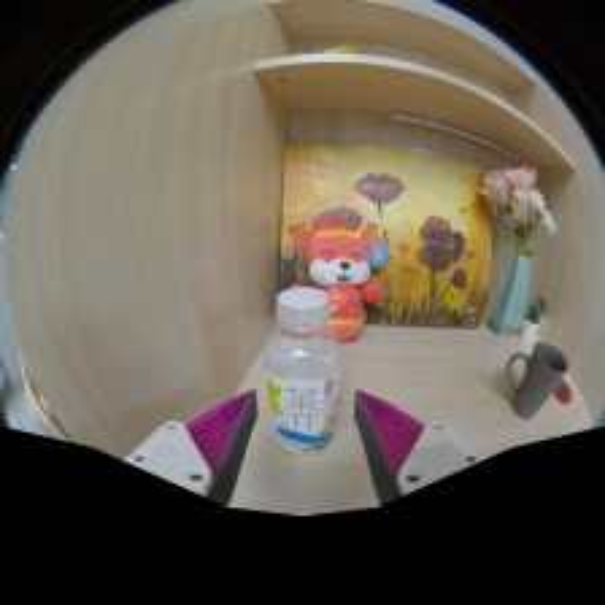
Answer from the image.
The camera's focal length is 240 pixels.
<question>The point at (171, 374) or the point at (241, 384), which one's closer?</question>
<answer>point at (171, 374)</answer>
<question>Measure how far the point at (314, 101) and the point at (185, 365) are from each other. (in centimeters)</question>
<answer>54.4</answer>
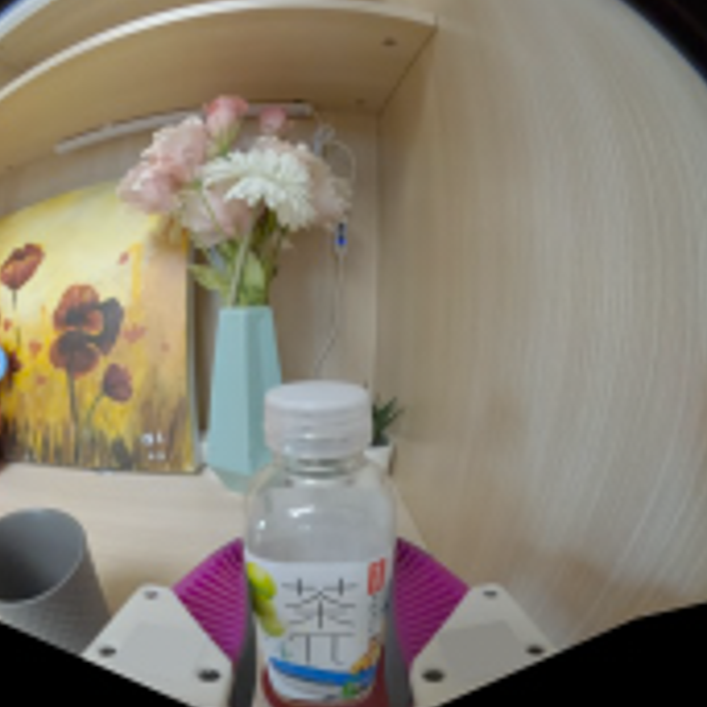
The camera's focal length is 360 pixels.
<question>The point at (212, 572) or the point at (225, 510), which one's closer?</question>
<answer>point at (212, 572)</answer>
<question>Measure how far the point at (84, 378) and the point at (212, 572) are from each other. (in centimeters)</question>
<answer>39.2</answer>
